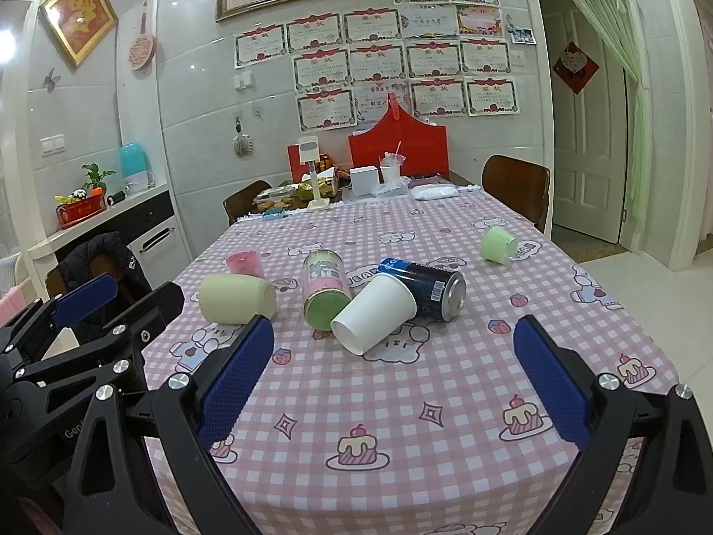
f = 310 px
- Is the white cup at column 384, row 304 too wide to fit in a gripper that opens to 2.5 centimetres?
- Yes.
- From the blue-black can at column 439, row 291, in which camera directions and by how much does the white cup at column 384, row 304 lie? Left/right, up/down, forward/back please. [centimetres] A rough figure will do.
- Left by 7 centimetres, down by 1 centimetre, back by 1 centimetre.
